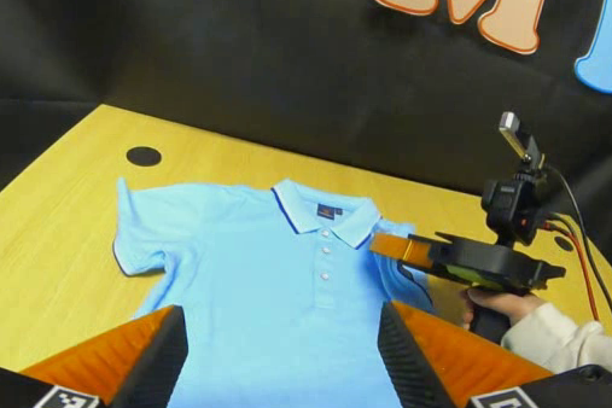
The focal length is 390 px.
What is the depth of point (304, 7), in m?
0.524
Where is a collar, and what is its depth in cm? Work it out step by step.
Position in the image: (297, 196)
Edge pixels: (279, 203), (374, 226)
Size in pixels = √((374 - 279)² + (226 - 203)²) = 98 px
Real size ≈ 13.7 cm
Depth = focal length × real size / size in pixels = 390 × 13.7 / 98 = 54.5 cm
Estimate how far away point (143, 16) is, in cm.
52.9
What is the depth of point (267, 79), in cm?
58.7
